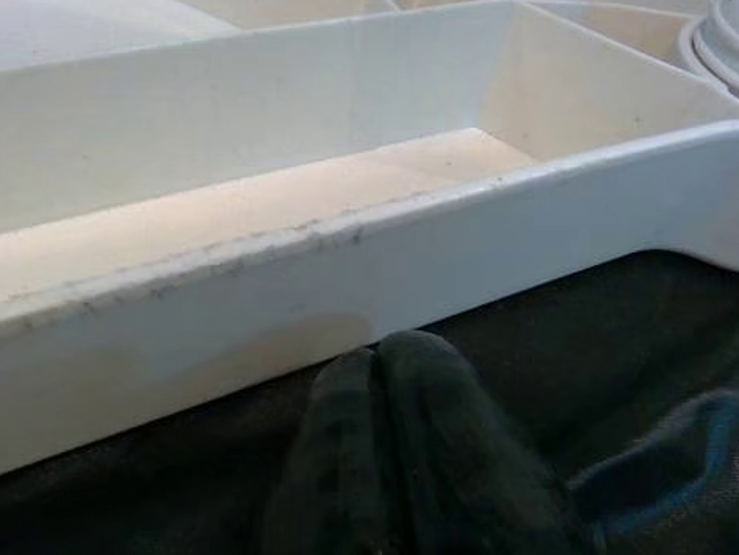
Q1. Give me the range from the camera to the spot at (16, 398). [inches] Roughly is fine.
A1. 3

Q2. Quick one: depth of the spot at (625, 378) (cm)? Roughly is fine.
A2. 13

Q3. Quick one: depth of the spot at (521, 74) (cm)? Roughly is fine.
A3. 17

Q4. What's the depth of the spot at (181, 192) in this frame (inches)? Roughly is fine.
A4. 5

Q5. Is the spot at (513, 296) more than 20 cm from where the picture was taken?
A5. no

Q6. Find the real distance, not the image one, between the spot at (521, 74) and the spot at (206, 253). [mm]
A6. 123

